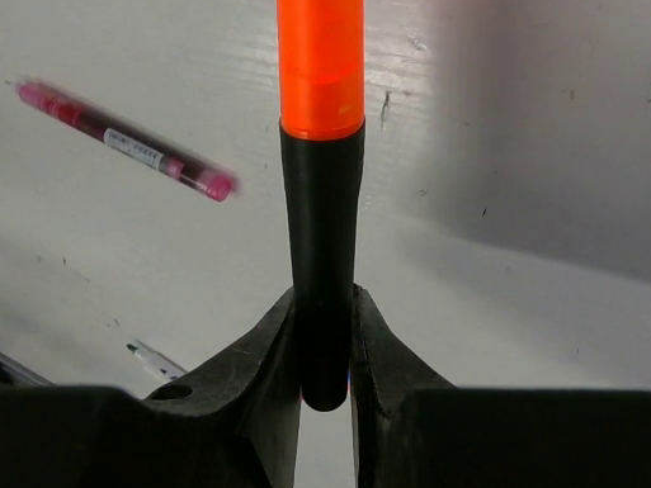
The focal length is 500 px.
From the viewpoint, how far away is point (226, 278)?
0.241m

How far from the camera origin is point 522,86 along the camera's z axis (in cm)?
12.1

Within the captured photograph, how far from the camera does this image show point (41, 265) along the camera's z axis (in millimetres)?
353

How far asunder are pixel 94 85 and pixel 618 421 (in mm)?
220

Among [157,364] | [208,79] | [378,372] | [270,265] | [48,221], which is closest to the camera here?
[378,372]

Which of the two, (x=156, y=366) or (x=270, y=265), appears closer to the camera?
(x=270, y=265)

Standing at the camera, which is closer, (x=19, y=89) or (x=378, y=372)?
(x=378, y=372)

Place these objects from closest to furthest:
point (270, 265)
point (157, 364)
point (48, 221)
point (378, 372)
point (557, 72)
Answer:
point (378, 372) → point (557, 72) → point (270, 265) → point (48, 221) → point (157, 364)

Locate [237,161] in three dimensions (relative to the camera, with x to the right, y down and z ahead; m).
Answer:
(-0.033, -0.031, 0.188)

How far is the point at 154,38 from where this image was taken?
17.3 centimetres

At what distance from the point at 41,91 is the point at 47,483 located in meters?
0.233

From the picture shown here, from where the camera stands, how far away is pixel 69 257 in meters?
0.319

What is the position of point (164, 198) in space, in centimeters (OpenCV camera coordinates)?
(-7.3, -2.1, 22.8)

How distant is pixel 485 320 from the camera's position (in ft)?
0.566

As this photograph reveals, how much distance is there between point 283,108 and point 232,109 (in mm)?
93

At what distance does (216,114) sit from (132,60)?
1.54 inches

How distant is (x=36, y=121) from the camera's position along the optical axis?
0.244 metres

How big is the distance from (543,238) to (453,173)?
3.2 centimetres

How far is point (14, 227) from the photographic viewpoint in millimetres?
335

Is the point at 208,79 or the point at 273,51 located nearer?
the point at 273,51

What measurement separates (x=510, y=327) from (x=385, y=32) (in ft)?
0.343

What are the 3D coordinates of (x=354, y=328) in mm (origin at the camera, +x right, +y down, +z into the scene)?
(7, 19, 112)

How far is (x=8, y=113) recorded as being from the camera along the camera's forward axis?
253 mm
